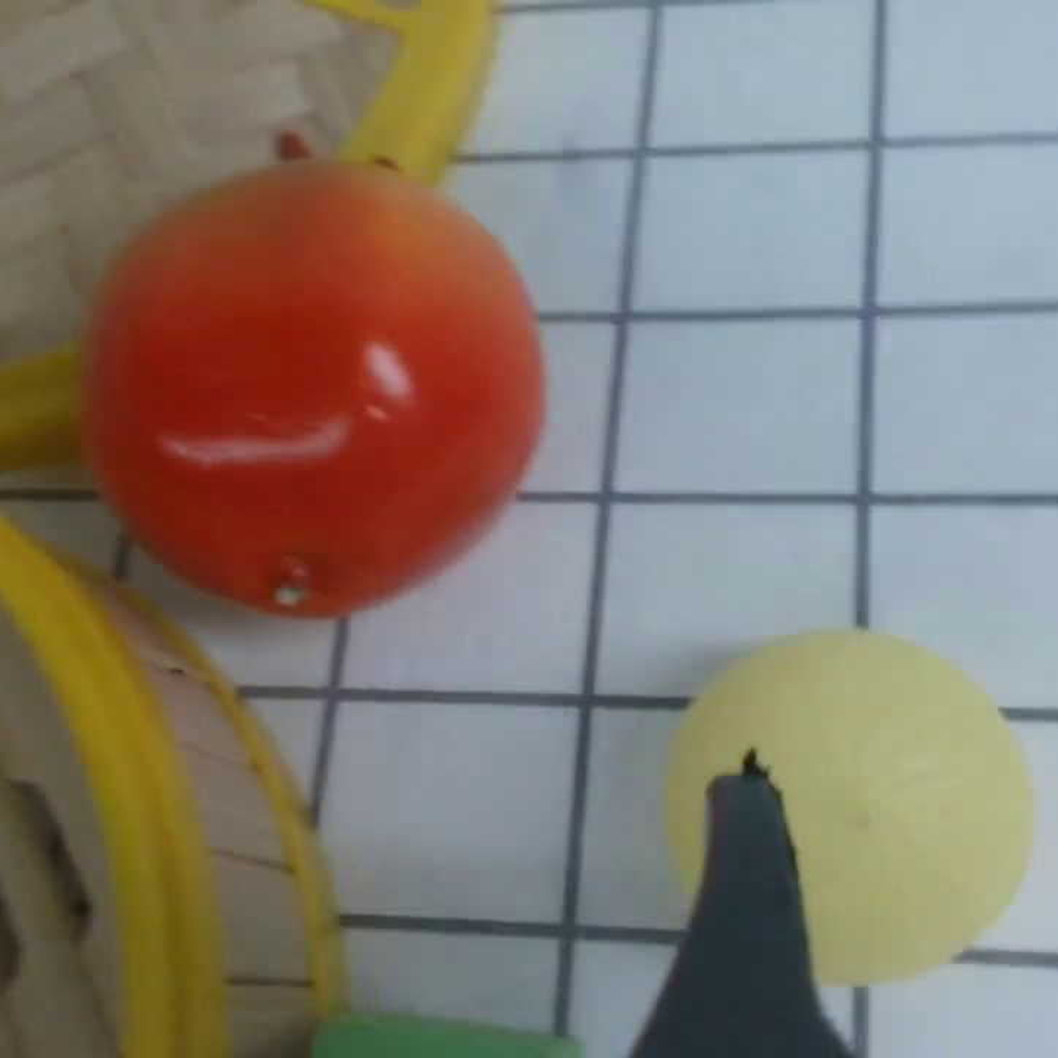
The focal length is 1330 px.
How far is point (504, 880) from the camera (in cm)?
23.9
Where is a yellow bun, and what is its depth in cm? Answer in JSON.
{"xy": [877, 732], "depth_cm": 20.1}
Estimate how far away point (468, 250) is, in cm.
22.2
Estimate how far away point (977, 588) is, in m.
0.24
